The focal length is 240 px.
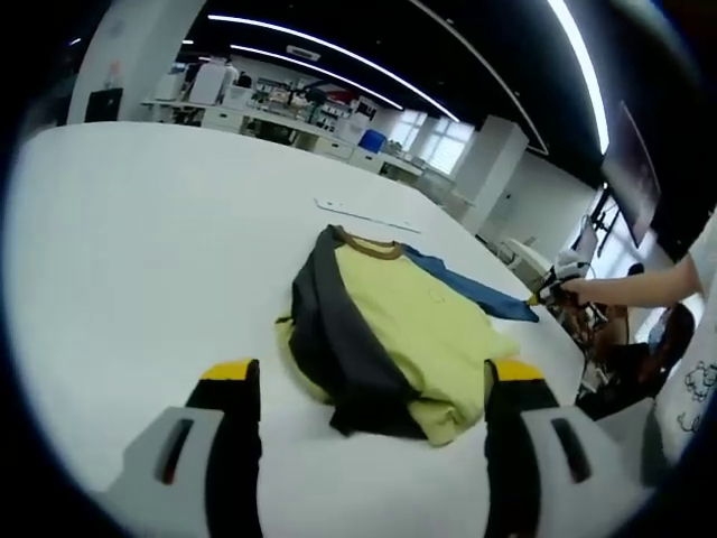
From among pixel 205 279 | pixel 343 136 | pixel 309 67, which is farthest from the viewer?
pixel 309 67

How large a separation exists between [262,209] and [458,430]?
16.38 inches

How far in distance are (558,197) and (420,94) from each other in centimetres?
399.3

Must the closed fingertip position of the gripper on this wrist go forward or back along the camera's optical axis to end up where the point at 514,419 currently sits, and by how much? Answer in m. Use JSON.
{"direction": "back", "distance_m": 0.068}

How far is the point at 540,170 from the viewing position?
403.4 cm

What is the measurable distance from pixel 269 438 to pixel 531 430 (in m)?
0.16

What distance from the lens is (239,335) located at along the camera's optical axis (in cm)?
17.5

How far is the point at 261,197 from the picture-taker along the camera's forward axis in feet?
1.30

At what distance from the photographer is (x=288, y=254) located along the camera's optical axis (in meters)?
0.30

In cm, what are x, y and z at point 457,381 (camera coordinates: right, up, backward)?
(9.0, -12.1, -20.9)

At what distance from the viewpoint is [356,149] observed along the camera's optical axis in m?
2.33

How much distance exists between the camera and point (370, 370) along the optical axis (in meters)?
0.16

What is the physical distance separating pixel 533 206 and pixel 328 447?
560.1 cm

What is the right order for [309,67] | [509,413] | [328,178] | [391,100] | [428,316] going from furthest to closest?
[391,100]
[309,67]
[328,178]
[428,316]
[509,413]

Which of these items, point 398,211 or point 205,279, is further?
point 398,211

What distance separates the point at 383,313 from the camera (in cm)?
27.1

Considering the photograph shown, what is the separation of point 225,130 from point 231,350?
2.27 metres

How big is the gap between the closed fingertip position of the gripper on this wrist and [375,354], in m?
0.06

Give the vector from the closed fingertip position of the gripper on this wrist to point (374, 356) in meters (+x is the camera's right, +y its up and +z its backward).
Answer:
(0.007, -0.022, -0.050)

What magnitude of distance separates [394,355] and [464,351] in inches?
5.49

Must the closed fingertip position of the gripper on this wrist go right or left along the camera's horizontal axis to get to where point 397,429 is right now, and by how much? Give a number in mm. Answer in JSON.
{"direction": "right", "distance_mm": 26}

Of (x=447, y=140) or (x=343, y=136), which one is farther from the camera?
(x=447, y=140)

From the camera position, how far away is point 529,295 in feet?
2.25

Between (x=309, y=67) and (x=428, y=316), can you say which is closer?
(x=428, y=316)

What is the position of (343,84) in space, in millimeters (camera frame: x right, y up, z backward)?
(-746, 5129, -5364)

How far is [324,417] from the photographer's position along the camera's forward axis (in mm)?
152

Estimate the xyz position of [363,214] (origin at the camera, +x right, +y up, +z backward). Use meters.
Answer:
(-0.014, 0.114, -0.547)
